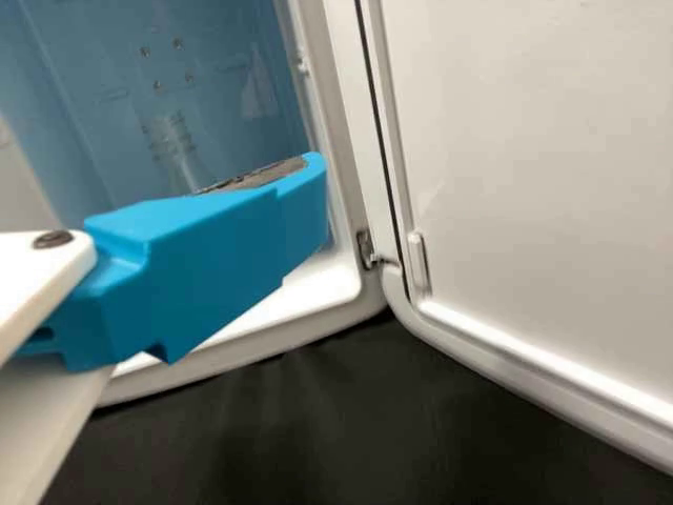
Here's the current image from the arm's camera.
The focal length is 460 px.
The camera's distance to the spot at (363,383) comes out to 30.1 cm.
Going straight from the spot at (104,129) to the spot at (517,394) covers 41.7 cm.
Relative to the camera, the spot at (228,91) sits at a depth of 45.2 cm.
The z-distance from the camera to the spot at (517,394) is 26.3 cm.
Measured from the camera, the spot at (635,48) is 14.6 cm away.
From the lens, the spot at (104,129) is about 43.9 cm away.
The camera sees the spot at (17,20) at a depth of 38.7 cm.
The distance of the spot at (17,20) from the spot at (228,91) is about 17.9 cm.
